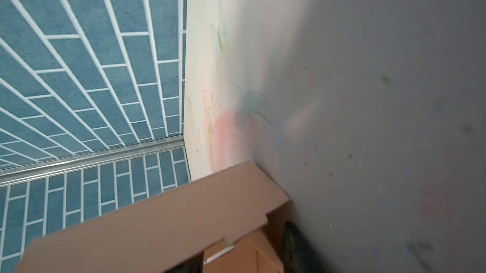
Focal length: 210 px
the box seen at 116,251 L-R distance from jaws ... 4 centimetres to the left
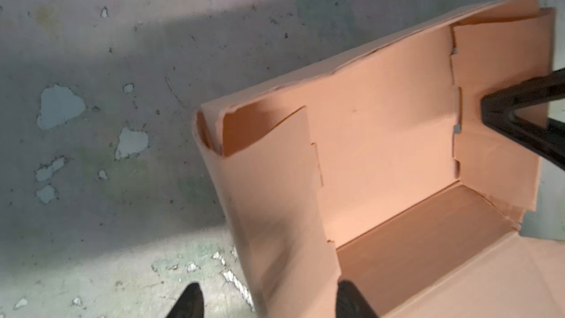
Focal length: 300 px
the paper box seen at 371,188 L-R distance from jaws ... 6 centimetres to the right
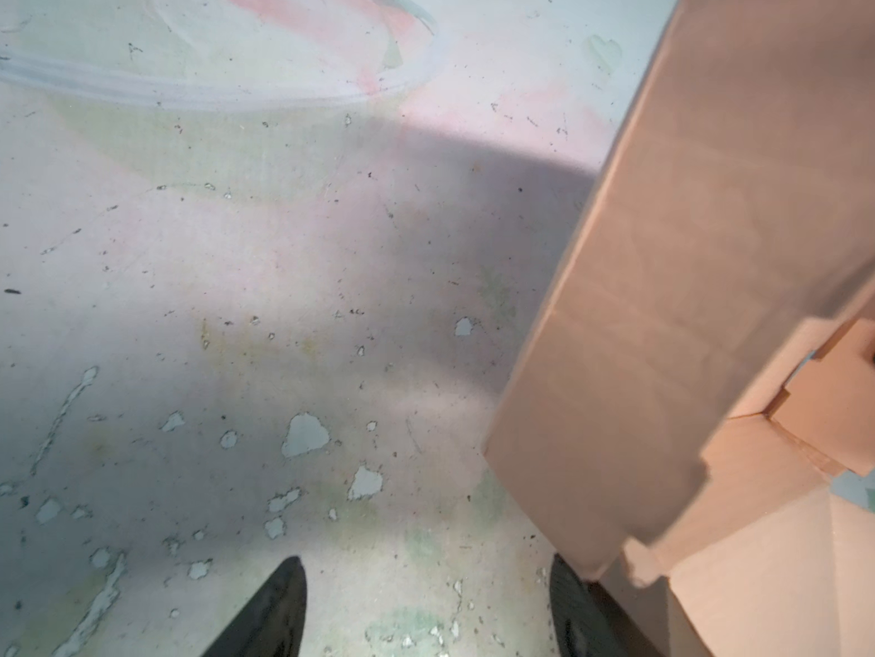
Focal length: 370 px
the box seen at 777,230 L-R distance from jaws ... 5 centimetres to the right
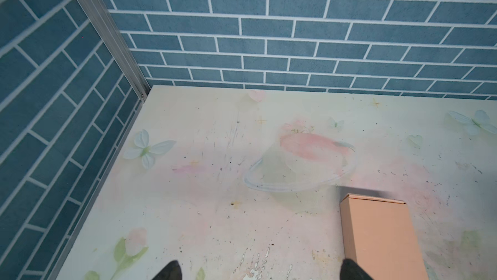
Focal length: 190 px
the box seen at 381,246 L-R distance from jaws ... 20 centimetres to the right
